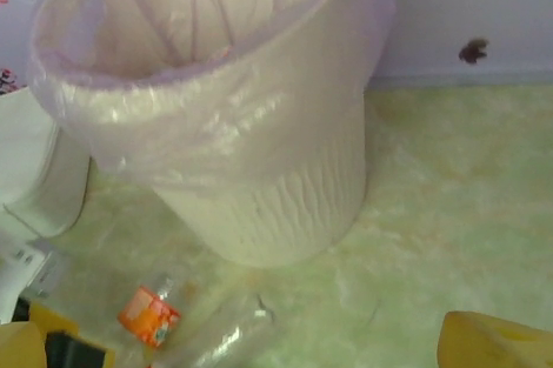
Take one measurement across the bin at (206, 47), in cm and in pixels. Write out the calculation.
True span ≈ 25.5 cm
Edge pixels: (31, 35), (364, 89)
Span in the image = sqrt((364 - 31)^2 + (89 - 35)^2) = 337 px
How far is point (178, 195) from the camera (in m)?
0.376
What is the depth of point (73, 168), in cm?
64.4
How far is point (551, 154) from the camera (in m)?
0.486
